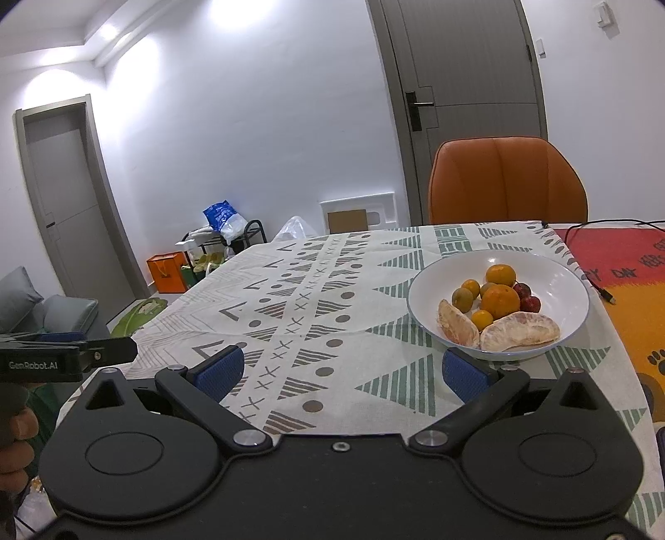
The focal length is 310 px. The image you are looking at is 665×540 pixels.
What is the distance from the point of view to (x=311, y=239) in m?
0.69

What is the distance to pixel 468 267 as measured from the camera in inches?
15.07

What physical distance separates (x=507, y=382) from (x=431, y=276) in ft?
1.00

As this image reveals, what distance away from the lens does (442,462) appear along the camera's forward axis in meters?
0.05

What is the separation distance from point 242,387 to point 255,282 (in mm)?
260

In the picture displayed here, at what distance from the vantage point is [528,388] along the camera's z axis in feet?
0.24

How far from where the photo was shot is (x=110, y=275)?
224.1 cm

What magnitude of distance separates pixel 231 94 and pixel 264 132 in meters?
0.38

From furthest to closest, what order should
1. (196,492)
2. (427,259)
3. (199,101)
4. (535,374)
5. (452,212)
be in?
1. (199,101)
2. (452,212)
3. (427,259)
4. (535,374)
5. (196,492)

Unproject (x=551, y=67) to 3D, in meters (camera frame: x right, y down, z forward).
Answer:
(1.058, -1.045, 1.023)

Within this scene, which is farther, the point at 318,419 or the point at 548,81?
the point at 548,81

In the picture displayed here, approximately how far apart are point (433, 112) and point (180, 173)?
1841mm

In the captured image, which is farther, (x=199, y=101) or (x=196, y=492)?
(x=199, y=101)

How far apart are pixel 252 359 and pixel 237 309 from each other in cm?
12.2

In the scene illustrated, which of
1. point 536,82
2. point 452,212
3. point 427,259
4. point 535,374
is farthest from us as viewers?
point 536,82

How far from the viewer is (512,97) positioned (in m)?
1.32

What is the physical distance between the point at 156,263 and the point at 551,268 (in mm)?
2767

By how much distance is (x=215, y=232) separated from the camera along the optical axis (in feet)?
6.72

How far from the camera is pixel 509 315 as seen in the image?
0.28 metres

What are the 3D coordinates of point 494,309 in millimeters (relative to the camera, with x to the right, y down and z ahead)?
(159, 36, 293)

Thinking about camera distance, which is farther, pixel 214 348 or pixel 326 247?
pixel 326 247

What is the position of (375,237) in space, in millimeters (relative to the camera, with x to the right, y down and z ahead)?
(69, -74, 618)

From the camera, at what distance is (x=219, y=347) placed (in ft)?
1.26
